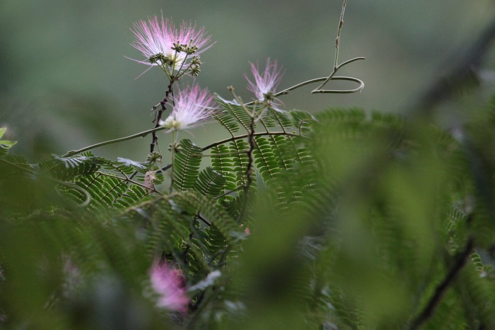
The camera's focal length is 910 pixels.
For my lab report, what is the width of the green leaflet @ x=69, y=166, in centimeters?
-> 1.5 cm
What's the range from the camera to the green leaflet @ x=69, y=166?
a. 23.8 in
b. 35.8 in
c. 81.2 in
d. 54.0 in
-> a.
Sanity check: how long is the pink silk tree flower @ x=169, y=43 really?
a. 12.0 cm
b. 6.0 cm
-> b.
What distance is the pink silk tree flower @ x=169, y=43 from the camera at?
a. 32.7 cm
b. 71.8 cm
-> b.
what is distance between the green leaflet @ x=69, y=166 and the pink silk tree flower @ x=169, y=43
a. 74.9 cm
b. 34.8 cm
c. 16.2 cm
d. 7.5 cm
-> c.
